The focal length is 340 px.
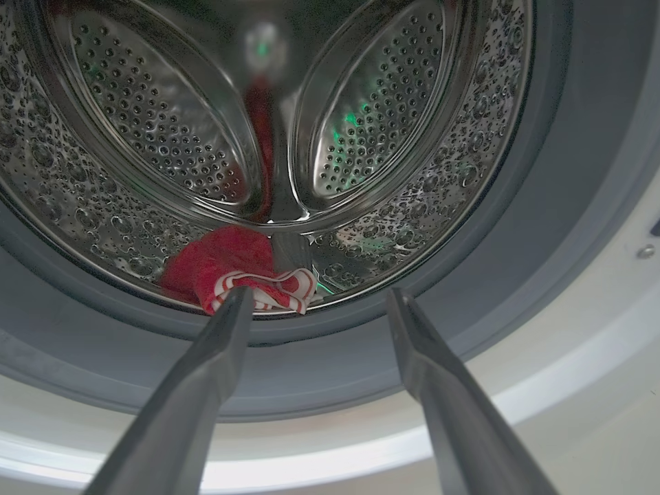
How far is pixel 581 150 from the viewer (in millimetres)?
115

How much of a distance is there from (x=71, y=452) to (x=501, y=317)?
25.4 centimetres

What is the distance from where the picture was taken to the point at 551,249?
5.36 inches

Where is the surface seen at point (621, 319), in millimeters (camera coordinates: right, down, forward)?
(155, 38, 176)

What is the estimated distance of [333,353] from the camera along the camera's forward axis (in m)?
0.205

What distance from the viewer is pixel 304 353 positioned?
209 millimetres

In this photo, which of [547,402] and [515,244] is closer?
[515,244]

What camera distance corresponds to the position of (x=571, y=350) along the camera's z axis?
19.3 cm

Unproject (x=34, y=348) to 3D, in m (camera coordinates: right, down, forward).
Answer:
(-0.152, 0.052, 0.166)

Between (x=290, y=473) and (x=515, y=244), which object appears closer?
(x=515, y=244)

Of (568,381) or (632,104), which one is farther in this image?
(568,381)

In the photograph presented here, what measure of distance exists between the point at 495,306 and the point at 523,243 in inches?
1.21

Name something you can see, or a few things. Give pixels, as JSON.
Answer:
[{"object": "red garment", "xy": [216, 265]}]

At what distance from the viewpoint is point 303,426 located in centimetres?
21.4

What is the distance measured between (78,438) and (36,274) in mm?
99

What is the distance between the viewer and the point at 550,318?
0.175m

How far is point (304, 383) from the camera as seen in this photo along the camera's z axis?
194mm

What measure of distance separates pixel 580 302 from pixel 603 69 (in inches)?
4.52
